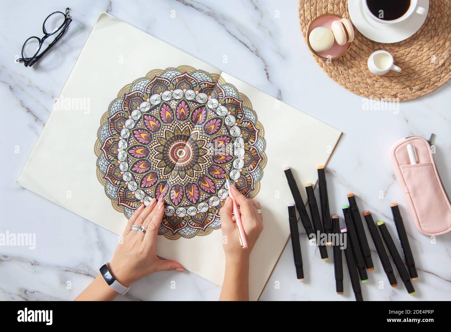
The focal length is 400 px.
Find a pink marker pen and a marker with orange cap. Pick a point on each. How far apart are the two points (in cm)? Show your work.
Pink marker pen: at (237, 217), depth ≈ 70.5 cm
Marker with orange cap: at (324, 202), depth ≈ 73.1 cm
Difference across the image ≈ 16.4 cm
Depth difference = 73.1 − 70.5 = 2.6 cm
Total distance = √(difference across the image² + depth difference²) = √(16.4² + 2.6²) = 16.6 cm
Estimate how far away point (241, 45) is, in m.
0.750
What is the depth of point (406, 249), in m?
0.732
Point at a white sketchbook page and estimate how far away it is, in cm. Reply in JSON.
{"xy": [78, 157], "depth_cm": 73.8}
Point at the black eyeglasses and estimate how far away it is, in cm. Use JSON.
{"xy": [49, 37], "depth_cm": 75.3}
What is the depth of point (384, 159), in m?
0.749
